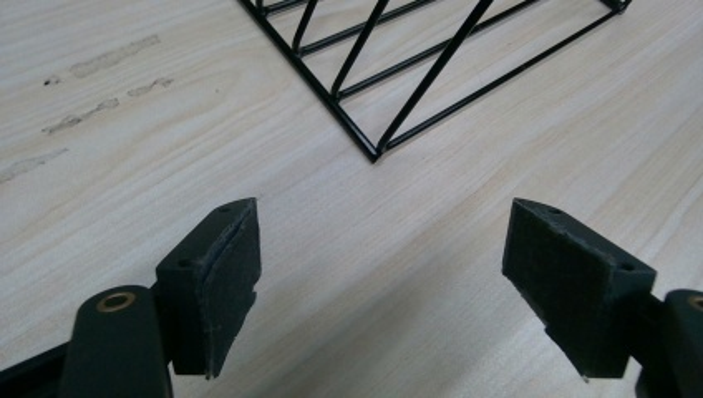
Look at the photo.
> Find the distance between point (x=281, y=35) and point (x=232, y=174). Answer in millimetres. Roughly is fine.
80 millimeters.
> Tell me how far into the scene point (x=232, y=174) sits, measured from the camera. Answer in millimetres. Roughly is fine.
144 millimeters.
> How far is point (x=65, y=68) from me, looking through this camera? Answer in millimetres. Roughly is fine.
156 millimeters.
> How do point (x=533, y=259) and point (x=415, y=116) compare, which is closer to the camera?
Point (x=533, y=259).
> Say the depth of point (x=85, y=42). Answer in millimetres. Roughly is fine.
164 millimeters.
> At what distance from the camera does point (x=281, y=35) appear? Answer in millimetres. Roughly is fine.
178 millimeters.
> Give me the range from the camera to point (x=317, y=60). Answer in millimetres. Roughly is fine.
174 millimeters.
